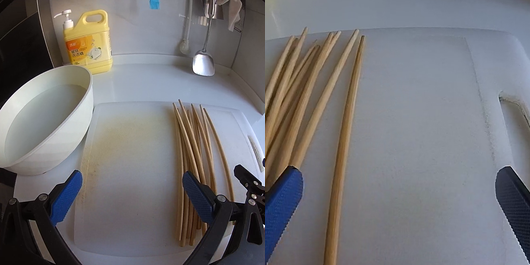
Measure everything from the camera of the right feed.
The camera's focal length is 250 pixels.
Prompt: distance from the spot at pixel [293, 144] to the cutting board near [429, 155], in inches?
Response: 4 inches

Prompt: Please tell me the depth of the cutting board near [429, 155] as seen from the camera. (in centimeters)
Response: 16 centimeters

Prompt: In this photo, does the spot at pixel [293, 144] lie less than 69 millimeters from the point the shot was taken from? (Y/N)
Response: N

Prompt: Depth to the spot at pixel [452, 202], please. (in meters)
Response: 0.14 meters

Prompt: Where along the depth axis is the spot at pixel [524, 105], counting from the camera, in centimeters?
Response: 18 centimeters

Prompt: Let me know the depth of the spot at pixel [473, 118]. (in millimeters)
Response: 171 millimeters

